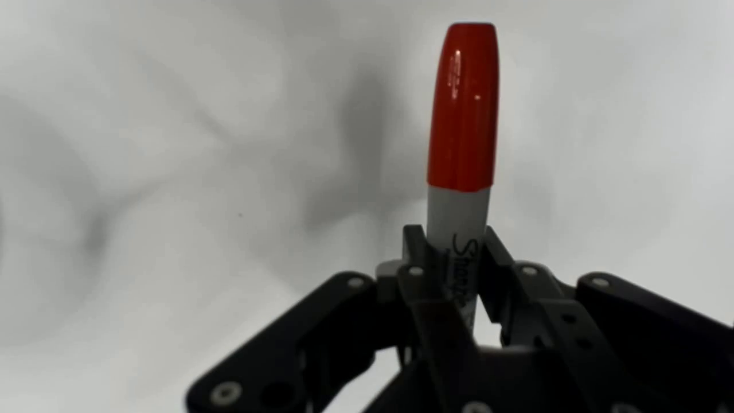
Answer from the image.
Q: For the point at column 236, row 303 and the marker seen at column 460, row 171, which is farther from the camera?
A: Of the pair the point at column 236, row 303 and the marker seen at column 460, row 171, the one farther out is the point at column 236, row 303.
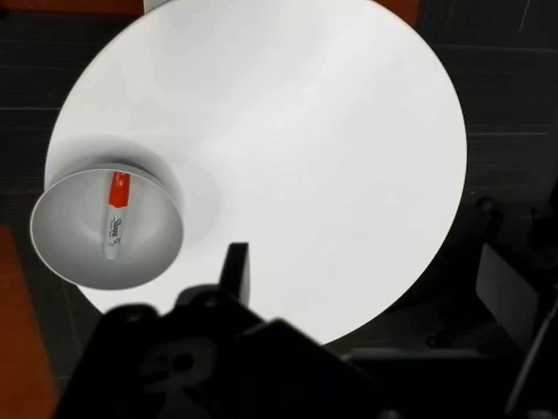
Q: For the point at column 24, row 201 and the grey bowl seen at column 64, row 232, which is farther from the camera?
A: Of the pair the point at column 24, row 201 and the grey bowl seen at column 64, row 232, the one farther out is the point at column 24, row 201.
